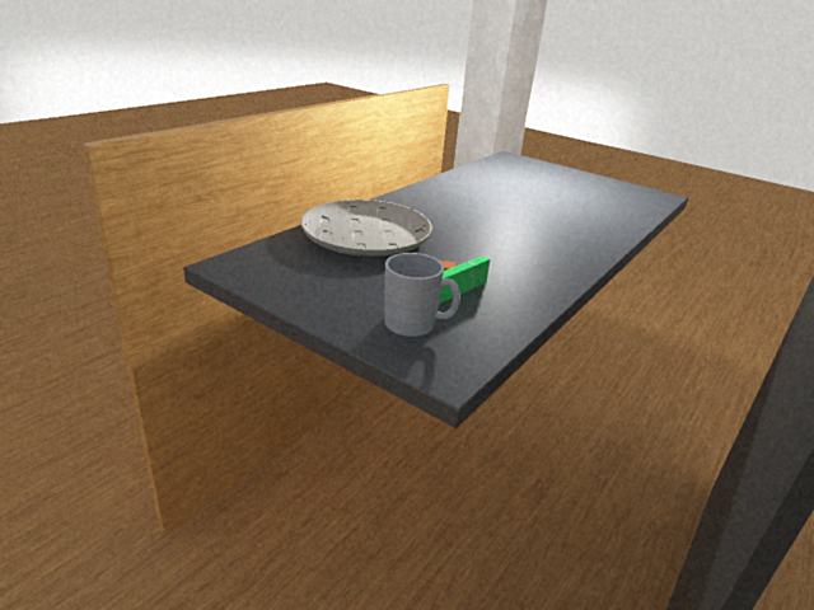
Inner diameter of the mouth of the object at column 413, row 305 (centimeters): 7.1
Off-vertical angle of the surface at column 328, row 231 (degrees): 90
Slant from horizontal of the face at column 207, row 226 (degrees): 90
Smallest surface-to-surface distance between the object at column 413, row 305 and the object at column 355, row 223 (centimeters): 14.9
